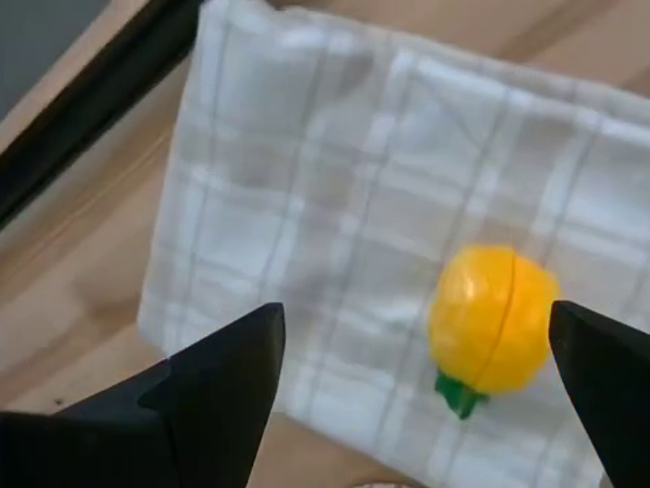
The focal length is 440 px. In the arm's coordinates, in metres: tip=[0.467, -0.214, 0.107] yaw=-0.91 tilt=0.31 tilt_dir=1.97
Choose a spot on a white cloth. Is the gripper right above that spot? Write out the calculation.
White cloth: pixel (344, 176)
Where the gripper would land: (456, 253)
Gap right in the image ≈ -0.053 m
Gap up in the image ≈ 0.023 m
Image right, in the arm's axes = (cos(yaw), sin(yaw)) = (cos(-0.91), sin(-0.91)) = (0.614, -0.790)
Image up, in the arm's axes = (-sin(yaw), cos(yaw)) = (0.790, 0.614)
Move = gap right * image right + gap up * image up = -0.053 * (0.614, -0.790) + 0.023 * (0.790, 0.614) = (-0.014, 0.056) m
Goal = tip + move = (0.467, -0.214) + (-0.014, 0.056) = (0.453, -0.158) m
Length of the move = sqrt((-0.014)^2 + 0.056^2) = 0.058 m
Lined up (within 0.02 m)? 0.058 >= 0.02, so no
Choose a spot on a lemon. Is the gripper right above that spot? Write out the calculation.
Lemon: pixel (493, 321)
Where the gripper would land: (456, 253)
Gap right in the image ≈ 0.016 m
Gap up in the image ≈ -0.017 m
Image right, in the arm's axes = (cos(yaw), sin(yaw)) = (cos(-0.91), sin(-0.91)) = (0.614, -0.790)
Image up, in the arm's axes = (-sin(yaw), cos(yaw)) = (0.790, 0.614)
Move = gap right * image right + gap up * image up = 0.016 * (0.614, -0.790) + (-0.017) * (0.790, 0.614) = (-0.004, -0.023) m
Goal = tip + move = (0.467, -0.214) + (-0.004, -0.023) = (0.463, -0.237) m
Length of the move = sqrt((-0.004)^2 + (-0.023)^2) = 0.023 m
Lined up (within 0.02 m)? 0.023 >= 0.02, so no
